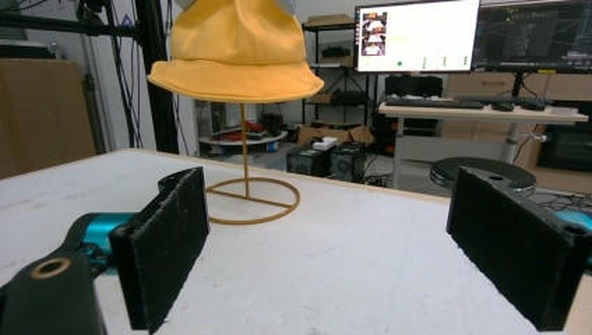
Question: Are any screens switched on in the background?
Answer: Yes, there are lit screens at the upper right.

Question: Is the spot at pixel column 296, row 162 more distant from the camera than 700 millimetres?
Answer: yep

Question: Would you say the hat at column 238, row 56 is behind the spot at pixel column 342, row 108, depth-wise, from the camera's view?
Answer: nope

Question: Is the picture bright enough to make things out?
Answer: Yes, the room is well lit and most things are easy to make out.

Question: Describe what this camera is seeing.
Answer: Two black gripper fingers reach over a white tabletop, with a yellow hat on a thin metal stand ahead of them. Behind the table is a cluttered workspace with a desk, lit monitors, shelves and various equipment.

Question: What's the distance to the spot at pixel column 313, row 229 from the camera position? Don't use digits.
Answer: three hundred seventy millimetres

